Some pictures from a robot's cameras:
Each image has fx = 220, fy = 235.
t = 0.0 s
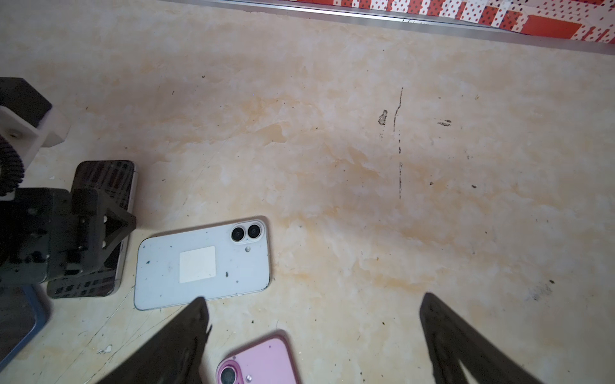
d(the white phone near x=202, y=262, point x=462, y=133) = 334 millimetres
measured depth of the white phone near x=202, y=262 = 232 millimetres
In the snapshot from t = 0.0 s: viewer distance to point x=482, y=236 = 229 millimetres
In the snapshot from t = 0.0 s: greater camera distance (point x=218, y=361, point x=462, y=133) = Point x=462, y=133
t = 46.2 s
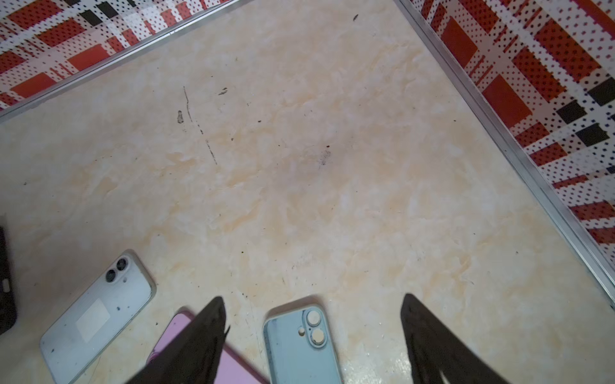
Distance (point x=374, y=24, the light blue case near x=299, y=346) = 425 millimetres
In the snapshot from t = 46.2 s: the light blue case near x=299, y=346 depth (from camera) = 238 millimetres
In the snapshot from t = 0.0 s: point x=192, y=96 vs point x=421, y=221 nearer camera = Point x=421, y=221
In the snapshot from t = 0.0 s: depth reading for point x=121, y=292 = 235 millimetres
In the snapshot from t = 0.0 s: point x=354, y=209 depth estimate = 245 millimetres
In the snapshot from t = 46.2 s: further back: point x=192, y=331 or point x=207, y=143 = Point x=207, y=143
